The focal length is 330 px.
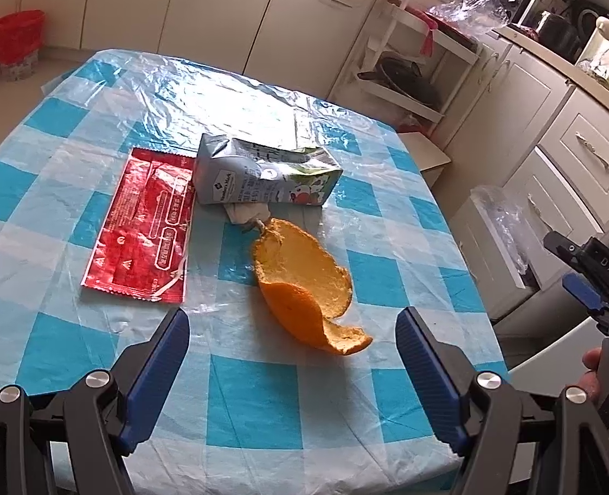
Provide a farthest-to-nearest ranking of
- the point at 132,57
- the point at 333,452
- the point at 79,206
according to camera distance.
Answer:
1. the point at 132,57
2. the point at 79,206
3. the point at 333,452

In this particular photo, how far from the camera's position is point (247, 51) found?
1.11 metres

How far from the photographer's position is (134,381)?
0.07 metres

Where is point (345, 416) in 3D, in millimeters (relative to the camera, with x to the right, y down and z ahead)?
(26, 106, 190)

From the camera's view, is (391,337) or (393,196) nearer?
(391,337)

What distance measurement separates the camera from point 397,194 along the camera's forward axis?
393mm

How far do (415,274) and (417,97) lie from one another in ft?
3.35

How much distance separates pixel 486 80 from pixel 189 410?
1205mm

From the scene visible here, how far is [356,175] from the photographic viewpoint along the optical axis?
15.08 inches

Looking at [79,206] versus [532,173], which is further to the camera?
[532,173]

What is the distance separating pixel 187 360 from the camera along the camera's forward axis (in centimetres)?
17.7

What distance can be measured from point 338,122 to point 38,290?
1.398 ft

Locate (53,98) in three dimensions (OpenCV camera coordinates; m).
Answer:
(-0.268, -0.155, 0.256)

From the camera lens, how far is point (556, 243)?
8.85 inches

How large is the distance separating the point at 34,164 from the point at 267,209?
0.686 ft

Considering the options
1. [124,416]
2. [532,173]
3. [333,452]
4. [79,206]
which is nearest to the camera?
[124,416]

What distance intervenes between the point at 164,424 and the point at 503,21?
4.119ft

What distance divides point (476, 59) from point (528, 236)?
67.3 centimetres

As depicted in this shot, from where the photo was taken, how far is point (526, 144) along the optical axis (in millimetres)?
758

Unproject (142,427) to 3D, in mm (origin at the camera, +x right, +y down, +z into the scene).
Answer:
(-40, 47, 69)

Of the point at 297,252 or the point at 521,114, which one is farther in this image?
the point at 521,114

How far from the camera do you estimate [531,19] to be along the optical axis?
2.759 feet

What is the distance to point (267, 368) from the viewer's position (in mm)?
194
